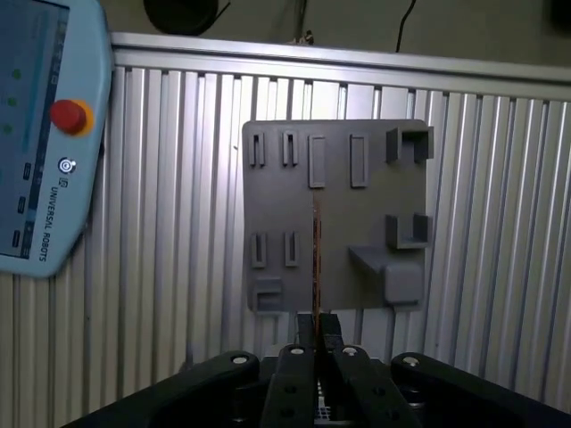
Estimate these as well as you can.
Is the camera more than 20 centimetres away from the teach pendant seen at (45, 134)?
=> Yes.
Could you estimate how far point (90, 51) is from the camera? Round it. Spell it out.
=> Thirty-five centimetres.
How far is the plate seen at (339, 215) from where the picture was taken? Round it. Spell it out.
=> Forty centimetres.
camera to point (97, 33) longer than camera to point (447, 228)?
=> No.
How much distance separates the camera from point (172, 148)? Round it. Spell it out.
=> Thirty-nine centimetres.
